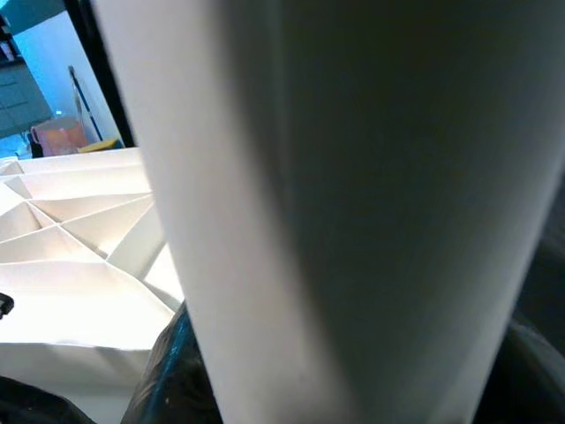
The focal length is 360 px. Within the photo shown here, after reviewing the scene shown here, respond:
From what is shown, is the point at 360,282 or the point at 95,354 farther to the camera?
the point at 95,354

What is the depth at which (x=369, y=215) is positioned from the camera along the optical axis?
0.160 feet

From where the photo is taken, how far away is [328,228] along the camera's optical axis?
0.050 meters

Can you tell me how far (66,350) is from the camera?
226 mm

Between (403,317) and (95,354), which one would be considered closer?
(403,317)

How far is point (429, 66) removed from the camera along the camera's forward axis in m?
0.043

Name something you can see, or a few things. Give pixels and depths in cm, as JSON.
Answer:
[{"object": "leg", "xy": [354, 213], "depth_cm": 4.9}]

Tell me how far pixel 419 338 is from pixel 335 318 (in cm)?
1.5

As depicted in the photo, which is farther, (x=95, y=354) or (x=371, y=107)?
(x=95, y=354)

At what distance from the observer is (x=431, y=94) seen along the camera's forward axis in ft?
0.145

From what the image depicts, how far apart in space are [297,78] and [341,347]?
0.136 ft

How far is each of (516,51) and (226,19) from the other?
0.037 metres

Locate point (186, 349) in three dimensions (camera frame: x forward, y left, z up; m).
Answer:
(0.066, 0.018, -0.026)

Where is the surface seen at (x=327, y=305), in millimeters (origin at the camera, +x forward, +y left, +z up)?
(54, -7, -15)

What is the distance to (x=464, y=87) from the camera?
0.148ft

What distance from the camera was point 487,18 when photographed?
4.2cm

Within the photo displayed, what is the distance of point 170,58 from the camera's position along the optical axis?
50mm

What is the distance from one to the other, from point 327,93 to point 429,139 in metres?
0.015
